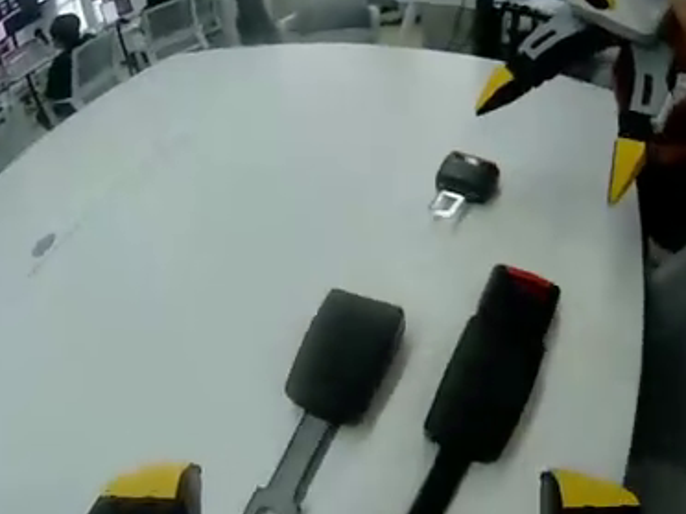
In this picture, how far from the camera is point [657, 282]? (Unit: inches) No need to be exact. Just the number.
9
Quick one: point [384, 188] or point [520, 444], which is farther out from the camera?
point [384, 188]
Estimate how far from the lens point [609, 227] is. (Unit: inches) No need to be exact. Just the number.
11
which one closer to camera, point [627, 373] or point [530, 146]?
point [627, 373]
How far is point [384, 188] away from point [609, 227]? (Unit: inches) No need to be exact. Just the number.
8
Tell me the distance from the viewpoint to point [603, 360]. (Unit: inches) No need to be exact. Just the number.
8
